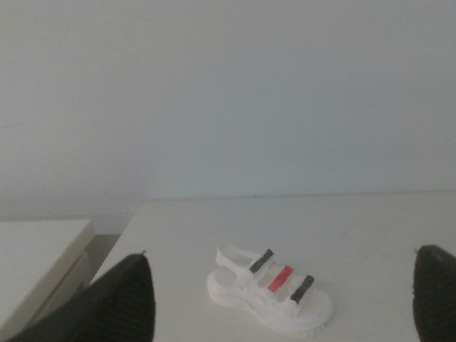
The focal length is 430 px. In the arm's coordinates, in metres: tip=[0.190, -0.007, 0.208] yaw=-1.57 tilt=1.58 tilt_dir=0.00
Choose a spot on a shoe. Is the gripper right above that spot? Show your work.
Shoe: pixel (269, 289)
Where the gripper would land: below the picture
Error right in the picture ≈ -0.007 m
Error up in the picture ≈ 0.220 m
Picture right, in the arm's axes = (cos(yaw), sin(yaw)) = (cos(-1.57), sin(-1.57)) = (0.001, -1.000)
Picture up, in the arm's axes = (-sin(yaw), cos(yaw)) = (1.000, 0.001)
Move = error right * picture right + error up * picture up = -0.007 * (0.001, -1.000) + 0.220 * (1.000, 0.001) = (0.220, 0.007) m
Target = tip + move = (0.190, -0.007) + (0.220, 0.007) = (0.410, 0.000) m
Distance to move = sqrt(0.220^2 + 0.007^2) = 0.220 m
Lined up (within 0.02 m)? 0.220 >= 0.02, so no
